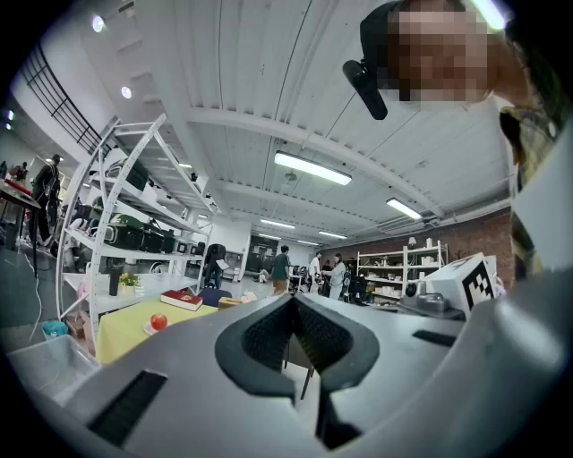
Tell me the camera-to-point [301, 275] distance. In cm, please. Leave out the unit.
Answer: 490
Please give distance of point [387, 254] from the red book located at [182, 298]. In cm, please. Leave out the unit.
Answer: 475
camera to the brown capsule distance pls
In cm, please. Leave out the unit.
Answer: not in view
